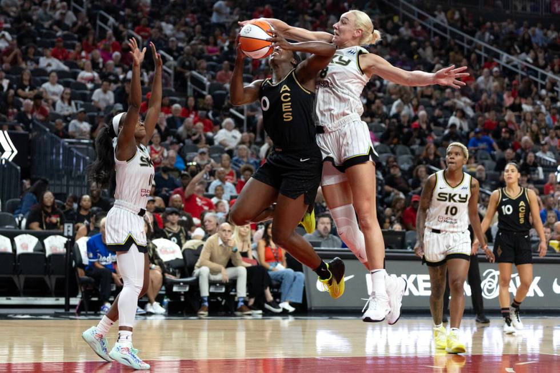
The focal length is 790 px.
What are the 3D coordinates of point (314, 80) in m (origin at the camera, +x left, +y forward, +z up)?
(-0.27, 6.18, 0.82)

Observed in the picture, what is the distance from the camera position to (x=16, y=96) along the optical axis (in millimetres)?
16156

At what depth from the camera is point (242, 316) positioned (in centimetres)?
1212

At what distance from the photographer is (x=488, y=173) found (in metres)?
19.1

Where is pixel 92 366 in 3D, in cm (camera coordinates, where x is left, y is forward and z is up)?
(148, 625, -142)

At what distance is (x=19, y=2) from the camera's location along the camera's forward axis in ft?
65.2

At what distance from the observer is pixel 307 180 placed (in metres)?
6.08

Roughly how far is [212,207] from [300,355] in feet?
24.2

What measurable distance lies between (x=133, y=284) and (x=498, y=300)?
351 inches

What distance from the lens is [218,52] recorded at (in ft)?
68.7

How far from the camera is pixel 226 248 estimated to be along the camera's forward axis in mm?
12430

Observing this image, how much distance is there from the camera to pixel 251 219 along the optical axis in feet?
20.4

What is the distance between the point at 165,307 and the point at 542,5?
21.8 meters

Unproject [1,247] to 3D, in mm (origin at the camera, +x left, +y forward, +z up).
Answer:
(4378, 12461, -961)

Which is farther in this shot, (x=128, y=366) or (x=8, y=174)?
(x=8, y=174)

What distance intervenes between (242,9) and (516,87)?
27.9ft

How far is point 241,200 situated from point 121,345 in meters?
1.50

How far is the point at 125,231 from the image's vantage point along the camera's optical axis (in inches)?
256

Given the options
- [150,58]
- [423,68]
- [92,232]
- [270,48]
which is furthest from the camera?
[423,68]

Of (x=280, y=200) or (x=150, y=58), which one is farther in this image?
(x=150, y=58)

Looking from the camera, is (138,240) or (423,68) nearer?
(138,240)

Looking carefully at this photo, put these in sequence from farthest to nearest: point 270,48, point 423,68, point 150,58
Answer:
point 423,68 → point 150,58 → point 270,48

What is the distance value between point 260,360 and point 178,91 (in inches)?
538
